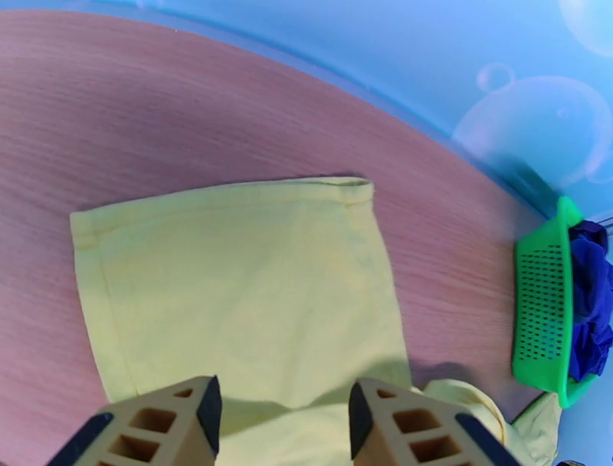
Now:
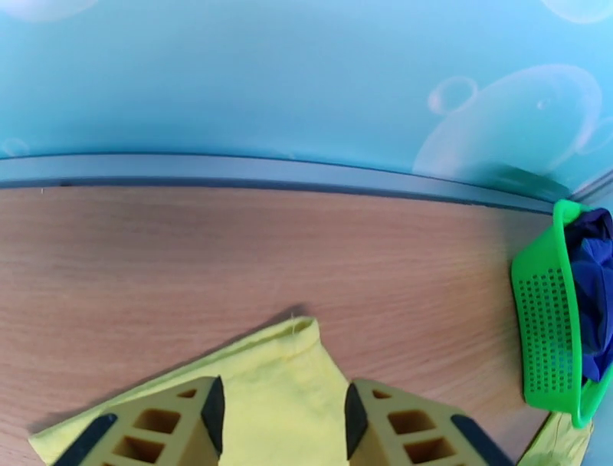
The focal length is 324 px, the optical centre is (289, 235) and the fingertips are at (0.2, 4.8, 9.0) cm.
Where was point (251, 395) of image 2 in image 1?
[313, 221]
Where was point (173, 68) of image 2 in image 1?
out of view
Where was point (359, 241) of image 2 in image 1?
[409, 156]
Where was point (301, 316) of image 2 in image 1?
[362, 178]
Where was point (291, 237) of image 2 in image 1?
[363, 129]
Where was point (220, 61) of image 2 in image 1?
out of view
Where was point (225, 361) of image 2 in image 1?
[299, 186]
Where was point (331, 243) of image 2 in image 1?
[390, 147]
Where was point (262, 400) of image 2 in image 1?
[321, 229]
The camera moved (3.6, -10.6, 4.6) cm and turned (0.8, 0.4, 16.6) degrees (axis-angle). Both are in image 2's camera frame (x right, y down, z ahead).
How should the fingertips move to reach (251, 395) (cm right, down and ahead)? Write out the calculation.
Match in image 1: (313, 221)
Lens distortion: too large to triangulate
Depth by eye ~ 17.9 cm
Right of the camera ~ -2.3 cm
Down from the camera ~ 9.8 cm
From the fingertips = (right, down, depth) - fingertips = (-2.3, 9.8, 17.9) - (0.2, 4.8, 9.0) = (-2.5, 5.0, 8.9) cm
Would closing now pinch that exact spot? no
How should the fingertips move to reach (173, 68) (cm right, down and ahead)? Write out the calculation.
Match in image 1: out of view, so can't triangulate
Depth by eye ~ 17.5 cm
Right of the camera ~ -7.4 cm
Down from the camera ~ -10.7 cm
From the fingertips = (right, down, depth) - fingertips = (-7.4, -10.7, 17.5) - (0.2, 4.8, 9.0) = (-7.6, -15.5, 8.5) cm
Would closing now pinch that exact spot? no
